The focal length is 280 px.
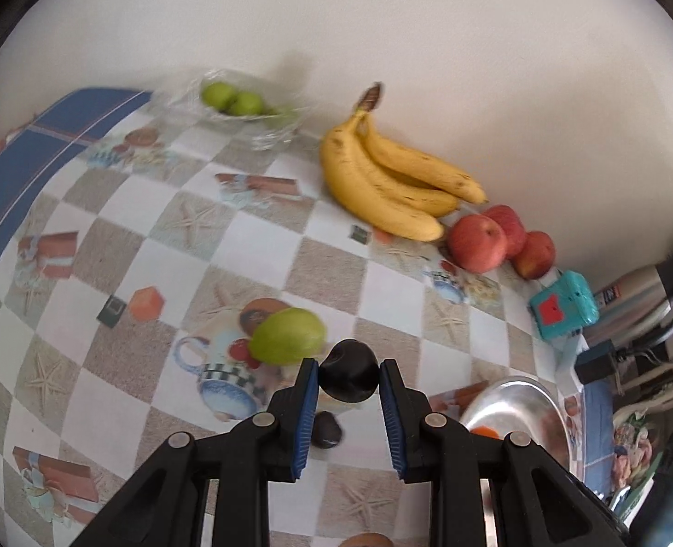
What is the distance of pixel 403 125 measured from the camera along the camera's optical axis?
1.151 ft

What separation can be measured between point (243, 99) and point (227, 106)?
0.024m

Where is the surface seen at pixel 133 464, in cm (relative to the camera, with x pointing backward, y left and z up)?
(-12.2, 14.1, -12.6)

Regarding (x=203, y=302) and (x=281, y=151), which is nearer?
(x=203, y=302)

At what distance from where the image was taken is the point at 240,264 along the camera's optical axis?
23.1 centimetres

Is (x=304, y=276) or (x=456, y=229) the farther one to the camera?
(x=456, y=229)

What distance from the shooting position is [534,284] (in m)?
0.397

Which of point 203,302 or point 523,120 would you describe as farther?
point 523,120

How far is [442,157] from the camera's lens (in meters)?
0.374

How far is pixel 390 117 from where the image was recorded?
1.135 ft

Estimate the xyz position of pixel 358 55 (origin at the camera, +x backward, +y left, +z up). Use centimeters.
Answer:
(-28.6, -2.6, 28.5)

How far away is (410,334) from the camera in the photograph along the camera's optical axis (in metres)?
0.252

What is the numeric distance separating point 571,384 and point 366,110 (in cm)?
46.2

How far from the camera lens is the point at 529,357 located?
0.983 feet

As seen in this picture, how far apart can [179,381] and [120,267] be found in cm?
11.2

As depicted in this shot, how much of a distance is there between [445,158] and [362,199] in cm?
18.4

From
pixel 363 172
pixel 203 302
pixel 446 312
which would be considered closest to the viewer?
pixel 203 302

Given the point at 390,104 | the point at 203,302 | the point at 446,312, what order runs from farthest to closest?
1. the point at 390,104
2. the point at 446,312
3. the point at 203,302

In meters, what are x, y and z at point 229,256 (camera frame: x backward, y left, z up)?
(-0.231, 0.092, 0.016)

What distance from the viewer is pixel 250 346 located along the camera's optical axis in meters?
0.182

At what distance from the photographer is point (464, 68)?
0.268m

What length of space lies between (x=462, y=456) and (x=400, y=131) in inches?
15.60

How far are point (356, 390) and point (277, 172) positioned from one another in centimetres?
26.9
